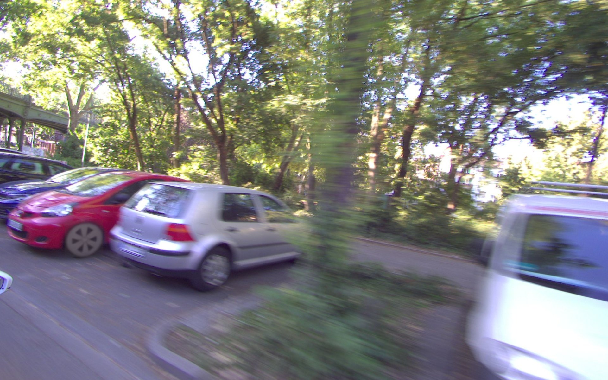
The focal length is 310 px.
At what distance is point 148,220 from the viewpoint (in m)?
4.06

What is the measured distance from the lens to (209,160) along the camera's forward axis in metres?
19.3

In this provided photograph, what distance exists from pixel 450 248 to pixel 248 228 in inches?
285

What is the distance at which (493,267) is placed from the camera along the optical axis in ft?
8.70

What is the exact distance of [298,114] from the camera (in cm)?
243

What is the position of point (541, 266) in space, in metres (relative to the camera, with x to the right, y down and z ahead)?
(2.49, 0.69, 3.29)

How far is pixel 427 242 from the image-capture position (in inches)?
388

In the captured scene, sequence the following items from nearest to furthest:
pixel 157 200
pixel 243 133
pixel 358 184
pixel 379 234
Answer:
pixel 358 184
pixel 157 200
pixel 379 234
pixel 243 133

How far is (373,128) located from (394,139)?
12.0m

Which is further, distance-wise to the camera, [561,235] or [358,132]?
[561,235]

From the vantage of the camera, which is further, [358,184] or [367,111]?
[358,184]

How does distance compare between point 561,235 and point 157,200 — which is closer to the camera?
point 561,235

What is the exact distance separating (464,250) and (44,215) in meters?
9.95

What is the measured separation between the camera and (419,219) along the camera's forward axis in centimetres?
1011

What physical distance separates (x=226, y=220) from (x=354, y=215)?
2615mm

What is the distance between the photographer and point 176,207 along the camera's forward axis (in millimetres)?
4133

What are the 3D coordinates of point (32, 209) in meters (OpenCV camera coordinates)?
(-4.31, 0.17, 4.93)

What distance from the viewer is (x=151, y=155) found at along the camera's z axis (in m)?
23.9

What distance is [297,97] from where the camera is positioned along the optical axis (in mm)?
2557

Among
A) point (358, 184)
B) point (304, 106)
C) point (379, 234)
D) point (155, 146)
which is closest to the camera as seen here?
point (304, 106)

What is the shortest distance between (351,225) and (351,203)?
1.50ft

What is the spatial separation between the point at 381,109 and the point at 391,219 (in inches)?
334

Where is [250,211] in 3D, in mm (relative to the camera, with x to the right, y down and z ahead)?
(-867, 190, 4938)
